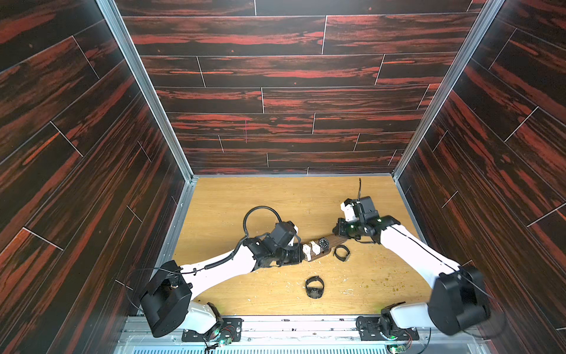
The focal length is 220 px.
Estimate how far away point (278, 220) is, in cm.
77.8
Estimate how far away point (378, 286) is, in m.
0.851
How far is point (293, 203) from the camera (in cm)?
110.6
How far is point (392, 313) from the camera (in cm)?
64.2
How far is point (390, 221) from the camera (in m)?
0.613
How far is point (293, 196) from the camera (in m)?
1.136
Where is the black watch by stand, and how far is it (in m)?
(335, 253), 0.923 m
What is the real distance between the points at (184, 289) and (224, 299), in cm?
45.2
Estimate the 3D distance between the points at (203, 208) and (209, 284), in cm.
67.6
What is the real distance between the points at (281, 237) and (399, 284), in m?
0.566
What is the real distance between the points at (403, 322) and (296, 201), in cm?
65.7
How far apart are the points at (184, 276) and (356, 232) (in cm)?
53.0
